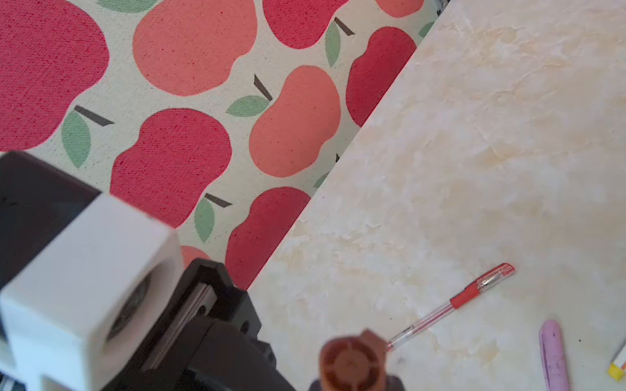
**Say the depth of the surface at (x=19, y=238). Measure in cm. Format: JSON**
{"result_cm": 9.6}

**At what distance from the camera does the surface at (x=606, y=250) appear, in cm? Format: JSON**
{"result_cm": 33.1}

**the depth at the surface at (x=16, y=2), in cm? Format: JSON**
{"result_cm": 49.2}

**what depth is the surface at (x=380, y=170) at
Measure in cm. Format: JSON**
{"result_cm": 58.8}

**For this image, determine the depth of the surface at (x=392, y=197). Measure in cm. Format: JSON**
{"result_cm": 54.4}

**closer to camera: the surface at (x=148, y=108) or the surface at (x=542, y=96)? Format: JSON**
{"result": "surface at (x=542, y=96)"}

